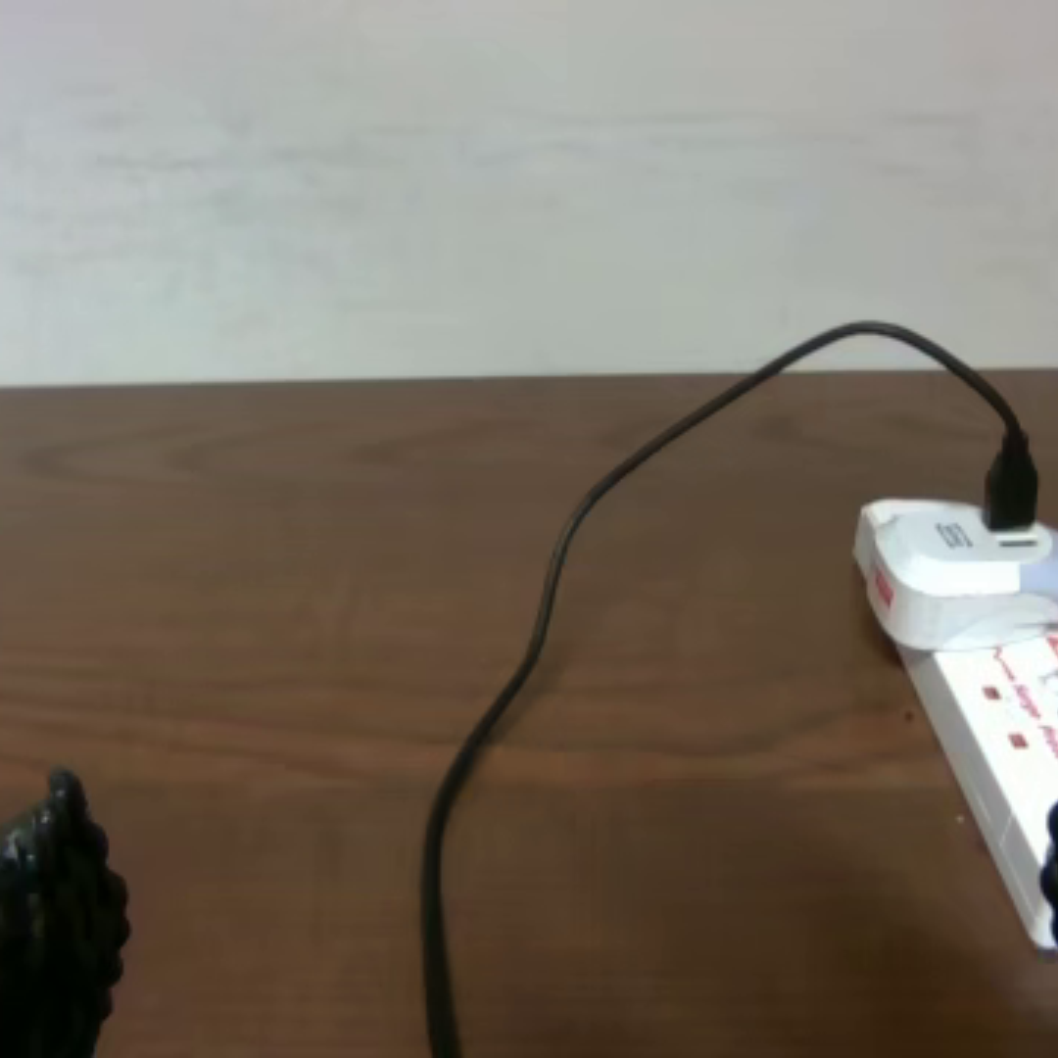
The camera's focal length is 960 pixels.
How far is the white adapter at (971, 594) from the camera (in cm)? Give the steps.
True size: about 5.1 cm
Opposite edges: (971, 506), (971, 648)
Size in the image = 648 - 506 = 142 px
Distance = focal length * true size / size in the image = 960 * 5.1 / 142 = 34.5 cm
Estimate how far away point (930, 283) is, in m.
0.58
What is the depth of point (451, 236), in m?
0.57
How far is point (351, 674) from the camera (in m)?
0.37
